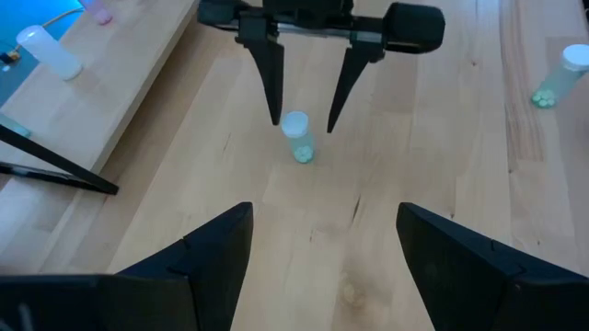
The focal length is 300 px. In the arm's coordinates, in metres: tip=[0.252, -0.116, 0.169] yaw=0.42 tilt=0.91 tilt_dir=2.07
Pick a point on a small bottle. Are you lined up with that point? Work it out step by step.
Small bottle: pixel (295, 122)
Spot straight below the gripper: (331, 296)
Offset right in the image ~ -0.023 m
Offset up in the image ~ 0.145 m
Image right, in the arm's axes = (cos(yaw), sin(yaw)) = (cos(0.42), sin(0.42)) = (0.913, 0.408)
Image up, in the arm's axes = (-sin(yaw), cos(yaw)) = (-0.408, 0.913)
Move = offset right * image right + offset up * image up = -0.023 * (0.913, 0.408) + 0.145 * (-0.408, 0.913) = (-0.080, 0.123) m
Goal = tip + move = (0.252, -0.116) + (-0.080, 0.123) = (0.172, 0.007) m
Distance to move = sqrt((-0.080)**2 + 0.123**2) = 0.147 m
Lined up (within 0.02 m)? 0.147 >= 0.02, so no
